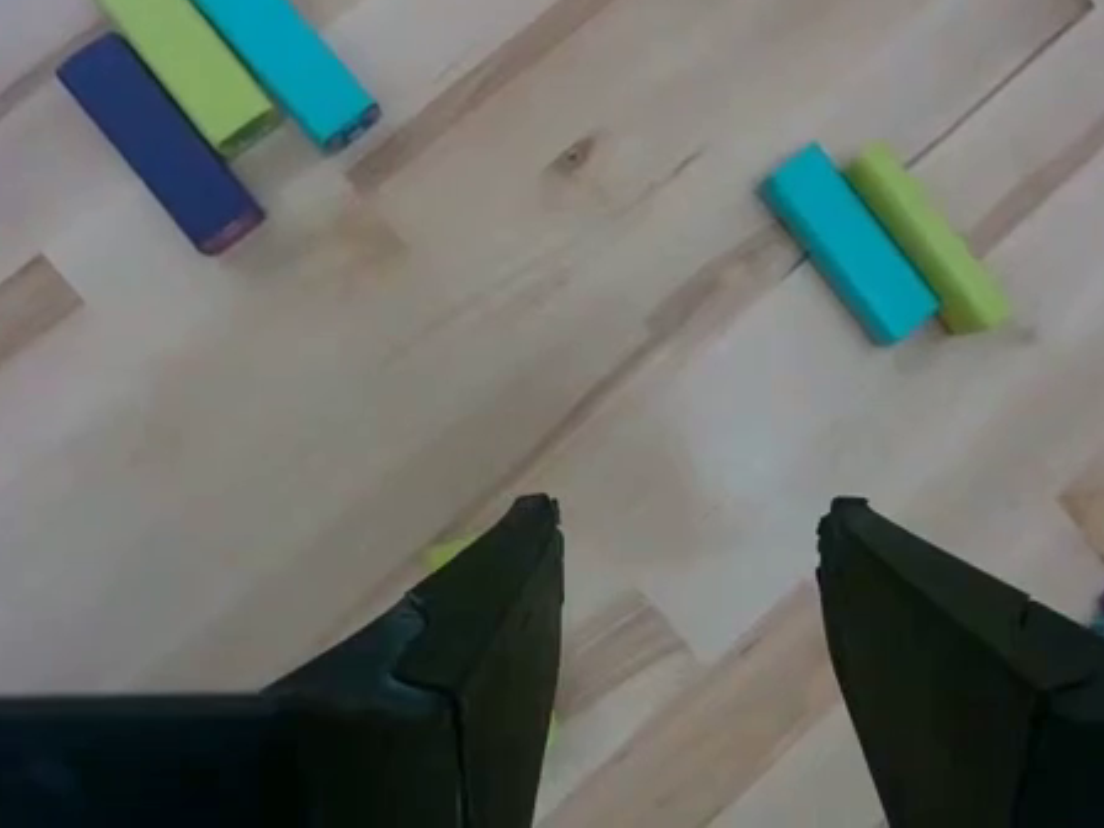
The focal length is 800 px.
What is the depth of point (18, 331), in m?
0.271
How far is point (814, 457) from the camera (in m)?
0.296
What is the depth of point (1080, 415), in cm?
30.6
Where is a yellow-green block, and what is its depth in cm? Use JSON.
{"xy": [977, 309], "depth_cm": 28.0}
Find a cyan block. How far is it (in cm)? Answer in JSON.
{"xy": [807, 195], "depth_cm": 28.3}
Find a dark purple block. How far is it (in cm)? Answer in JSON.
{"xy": [183, 171], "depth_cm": 26.4}
